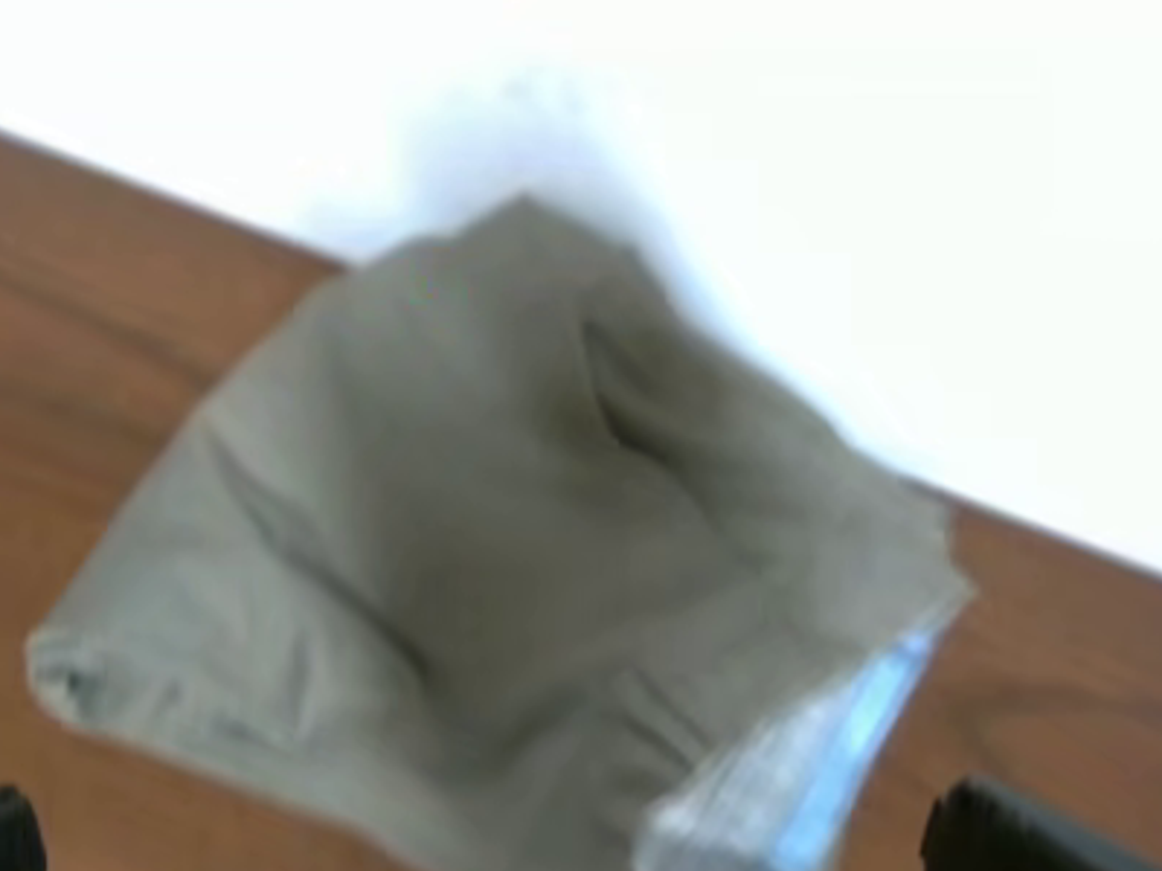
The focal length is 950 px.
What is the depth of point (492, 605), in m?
0.342
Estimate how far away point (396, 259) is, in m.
0.371
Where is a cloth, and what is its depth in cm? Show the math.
Position in the image: (501, 558)
Endpoints: (206, 398), (777, 756)
Apparent span = sqrt((777 - 206)**2 + (756 - 398)**2) = 674 px
Real span ~ 24.1 cm
Depth = focal length * real span / apparent span = 950 * 24.1 / 674 = 34.0 cm
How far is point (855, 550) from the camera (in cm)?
36.0
